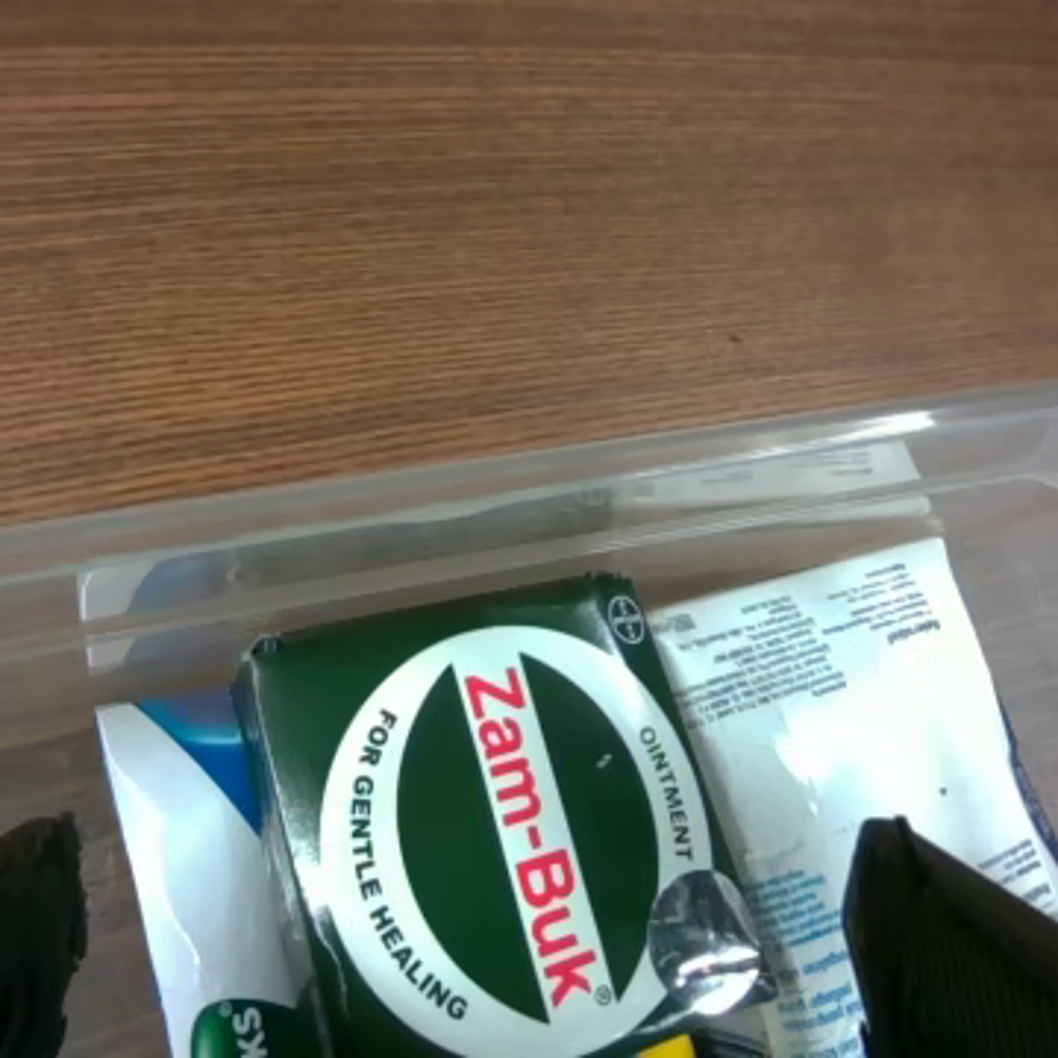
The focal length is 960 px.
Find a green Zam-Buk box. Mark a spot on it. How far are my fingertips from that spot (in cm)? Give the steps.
Where the fingertips would meet: pixel (462, 867), depth ≈ 9.5 cm
Green Zam-Buk box: pixel (506, 865), depth ≈ 12.7 cm
Ahead = object depth - fingertip depth = 12.7 - 9.5 = 3.2 cm
Right of the fingertips ≈ 0.6 cm
Down from the fingertips ≈ 1.1 cm
Distance = sqrt(ahead^2 + right^2 + down^2) = sqrt(3.2^2 + 0.6^2 + 1.1^2) = 3.4 cm
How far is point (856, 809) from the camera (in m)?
0.163
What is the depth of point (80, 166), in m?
0.207
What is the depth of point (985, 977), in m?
0.071
